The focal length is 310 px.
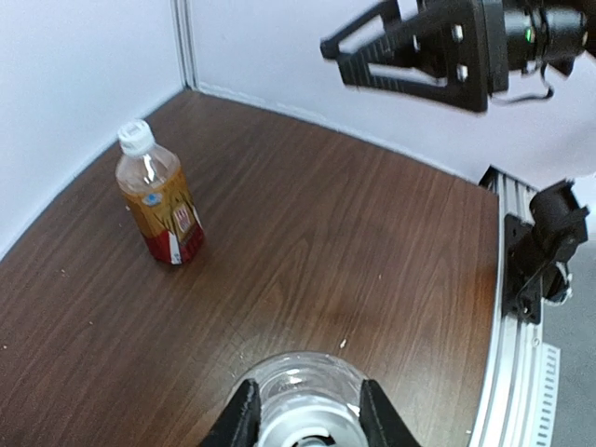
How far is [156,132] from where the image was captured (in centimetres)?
52.9

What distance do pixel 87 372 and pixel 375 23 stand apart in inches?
25.20

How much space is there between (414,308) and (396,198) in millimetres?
182

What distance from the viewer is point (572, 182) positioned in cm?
29.8

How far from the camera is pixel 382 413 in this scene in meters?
0.073

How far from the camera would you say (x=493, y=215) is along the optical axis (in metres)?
0.472

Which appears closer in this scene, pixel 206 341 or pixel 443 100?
pixel 443 100

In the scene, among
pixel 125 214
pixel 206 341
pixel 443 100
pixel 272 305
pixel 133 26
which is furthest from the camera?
pixel 133 26

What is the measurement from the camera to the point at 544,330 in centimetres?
34.7

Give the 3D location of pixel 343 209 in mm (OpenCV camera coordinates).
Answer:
(53, -34, 448)

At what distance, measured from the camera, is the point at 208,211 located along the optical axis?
42.6 centimetres

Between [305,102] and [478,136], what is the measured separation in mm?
355

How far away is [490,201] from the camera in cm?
49.1

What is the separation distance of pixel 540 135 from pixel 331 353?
52.1 centimetres

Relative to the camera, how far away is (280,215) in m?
0.433

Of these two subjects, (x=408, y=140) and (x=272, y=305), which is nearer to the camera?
(x=272, y=305)

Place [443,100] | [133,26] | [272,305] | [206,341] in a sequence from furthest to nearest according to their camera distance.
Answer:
[133,26], [272,305], [206,341], [443,100]

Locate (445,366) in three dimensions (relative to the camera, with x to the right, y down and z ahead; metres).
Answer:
(0.163, 0.156, 0.320)

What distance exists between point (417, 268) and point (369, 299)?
85 millimetres

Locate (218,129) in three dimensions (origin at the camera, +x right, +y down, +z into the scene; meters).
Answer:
(-0.162, -0.190, 0.541)

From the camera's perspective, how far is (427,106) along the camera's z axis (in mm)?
514

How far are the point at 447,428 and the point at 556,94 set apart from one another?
532 mm

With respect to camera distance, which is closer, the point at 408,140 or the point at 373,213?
the point at 373,213
